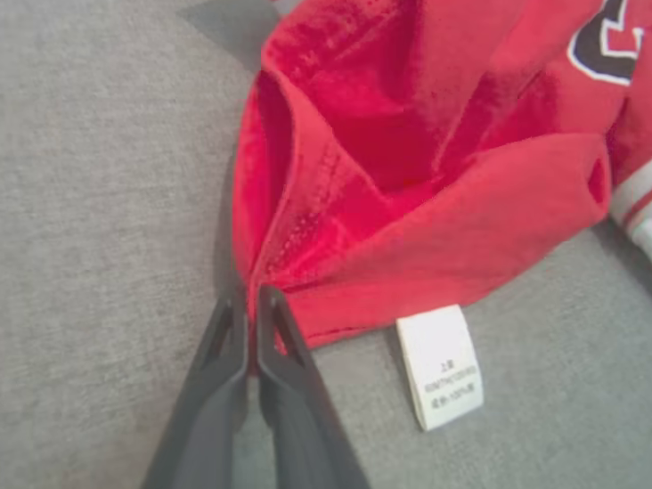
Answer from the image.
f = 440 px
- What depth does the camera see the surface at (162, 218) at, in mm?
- 123 mm
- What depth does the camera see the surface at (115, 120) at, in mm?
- 133 mm
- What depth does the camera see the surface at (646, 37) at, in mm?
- 203 mm
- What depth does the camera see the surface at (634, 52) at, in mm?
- 194 mm
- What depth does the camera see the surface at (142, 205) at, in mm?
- 122 mm
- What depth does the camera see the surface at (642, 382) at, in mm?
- 205 mm
